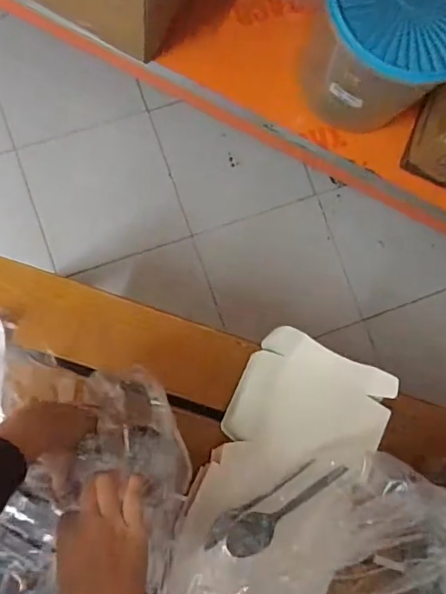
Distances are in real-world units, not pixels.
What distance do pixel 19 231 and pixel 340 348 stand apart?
79.1 centimetres

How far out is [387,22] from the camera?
2.360 feet

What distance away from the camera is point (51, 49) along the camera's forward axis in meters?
1.001

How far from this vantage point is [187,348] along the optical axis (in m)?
0.593

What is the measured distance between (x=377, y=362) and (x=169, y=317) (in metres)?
0.751

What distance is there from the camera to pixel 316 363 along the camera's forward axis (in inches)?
24.38

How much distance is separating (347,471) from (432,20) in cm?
64.8

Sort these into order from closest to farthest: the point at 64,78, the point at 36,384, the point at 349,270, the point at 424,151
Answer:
the point at 36,384, the point at 424,151, the point at 64,78, the point at 349,270

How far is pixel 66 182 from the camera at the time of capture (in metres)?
1.084

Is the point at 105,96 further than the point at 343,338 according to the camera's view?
No

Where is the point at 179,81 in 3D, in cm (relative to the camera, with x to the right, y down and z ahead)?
(-9.6, -47.1, 105.1)

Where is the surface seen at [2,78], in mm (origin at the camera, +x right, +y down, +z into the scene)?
(-473, -467, 1012)

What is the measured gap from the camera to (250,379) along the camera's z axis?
0.609 meters

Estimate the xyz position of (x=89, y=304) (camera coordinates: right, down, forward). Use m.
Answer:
(-0.161, 0.009, 0.586)

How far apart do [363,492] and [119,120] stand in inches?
35.04

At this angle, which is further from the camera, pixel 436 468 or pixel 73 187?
pixel 73 187

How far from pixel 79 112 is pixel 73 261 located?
1.079 feet

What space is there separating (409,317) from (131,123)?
0.790 metres

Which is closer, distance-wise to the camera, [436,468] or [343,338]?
[436,468]

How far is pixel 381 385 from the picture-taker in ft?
2.011

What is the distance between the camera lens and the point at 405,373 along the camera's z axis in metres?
1.186

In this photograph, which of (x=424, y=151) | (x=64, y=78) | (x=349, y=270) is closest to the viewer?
(x=424, y=151)

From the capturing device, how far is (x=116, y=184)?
112.0 cm
